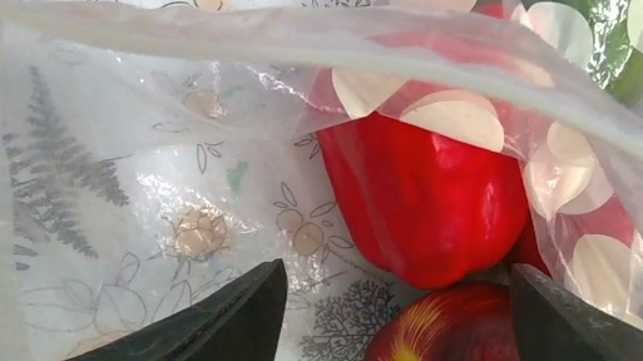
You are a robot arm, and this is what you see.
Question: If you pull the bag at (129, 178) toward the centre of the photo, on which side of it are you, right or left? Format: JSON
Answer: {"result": "right"}

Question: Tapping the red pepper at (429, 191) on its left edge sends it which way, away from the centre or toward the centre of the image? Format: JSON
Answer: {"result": "away from the centre"}

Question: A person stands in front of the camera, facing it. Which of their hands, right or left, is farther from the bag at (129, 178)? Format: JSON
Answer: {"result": "left"}

